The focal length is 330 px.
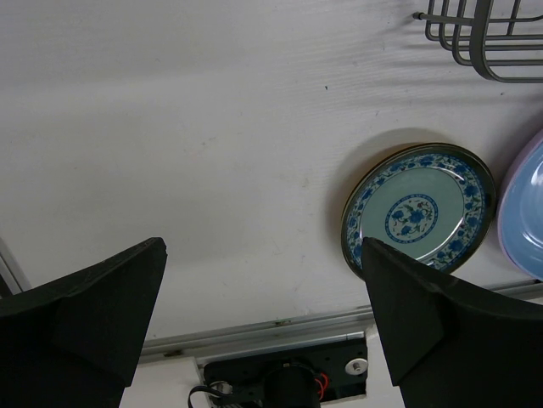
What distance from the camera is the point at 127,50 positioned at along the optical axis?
0.798 ft

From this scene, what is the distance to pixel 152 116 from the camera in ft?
0.871

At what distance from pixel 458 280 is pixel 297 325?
1.019ft

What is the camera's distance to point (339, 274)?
0.353 meters

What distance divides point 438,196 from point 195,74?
0.243m

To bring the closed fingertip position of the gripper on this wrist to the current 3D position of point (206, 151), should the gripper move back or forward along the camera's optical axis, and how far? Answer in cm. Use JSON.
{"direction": "forward", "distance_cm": 13.3}

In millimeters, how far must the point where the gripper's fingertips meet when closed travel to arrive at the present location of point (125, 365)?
69

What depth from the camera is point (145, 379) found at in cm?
38.7

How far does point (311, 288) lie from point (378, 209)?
0.113m

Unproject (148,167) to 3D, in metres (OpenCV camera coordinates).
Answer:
(-0.107, -0.035, 0.284)

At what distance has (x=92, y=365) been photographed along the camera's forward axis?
9.4cm

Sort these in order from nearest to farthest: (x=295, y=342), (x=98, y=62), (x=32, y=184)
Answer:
(x=98, y=62)
(x=32, y=184)
(x=295, y=342)

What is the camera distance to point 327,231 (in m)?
0.329

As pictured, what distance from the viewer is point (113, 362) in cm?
10.5

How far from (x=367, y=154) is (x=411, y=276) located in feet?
0.711

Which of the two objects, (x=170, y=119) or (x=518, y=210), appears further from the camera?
(x=518, y=210)

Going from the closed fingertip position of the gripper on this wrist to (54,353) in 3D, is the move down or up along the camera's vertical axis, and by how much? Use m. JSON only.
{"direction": "down", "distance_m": 0.018}

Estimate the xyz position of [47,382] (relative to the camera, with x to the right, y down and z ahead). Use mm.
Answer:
(-53, 40, 76)

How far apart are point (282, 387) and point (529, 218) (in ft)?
1.025

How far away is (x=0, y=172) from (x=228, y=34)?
0.220 metres

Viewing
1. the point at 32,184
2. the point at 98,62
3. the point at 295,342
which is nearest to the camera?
the point at 98,62

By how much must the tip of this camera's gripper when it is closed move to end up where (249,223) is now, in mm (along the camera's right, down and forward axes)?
(-17, -2, 167)

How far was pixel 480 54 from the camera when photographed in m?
0.160

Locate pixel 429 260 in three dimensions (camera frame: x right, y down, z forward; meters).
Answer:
(0.162, 0.054, 0.344)

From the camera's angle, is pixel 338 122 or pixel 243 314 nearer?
pixel 338 122

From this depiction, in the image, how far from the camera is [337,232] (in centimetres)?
33.0
